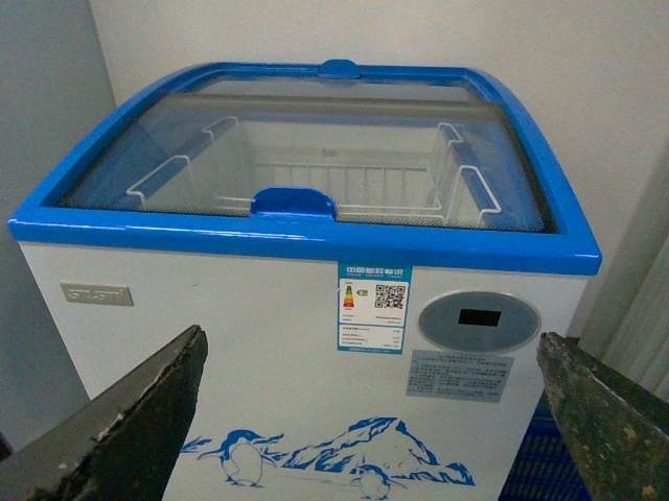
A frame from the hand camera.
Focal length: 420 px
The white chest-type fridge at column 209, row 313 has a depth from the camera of 404 millimeters.
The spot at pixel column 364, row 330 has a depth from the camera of 391 millimeters.
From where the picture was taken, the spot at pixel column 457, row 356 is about 396 millimeters away.
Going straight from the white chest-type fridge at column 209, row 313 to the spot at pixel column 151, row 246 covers 84 millimeters.
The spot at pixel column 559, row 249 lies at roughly 338 millimeters from the camera.
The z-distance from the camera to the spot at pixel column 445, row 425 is 449 millimeters.
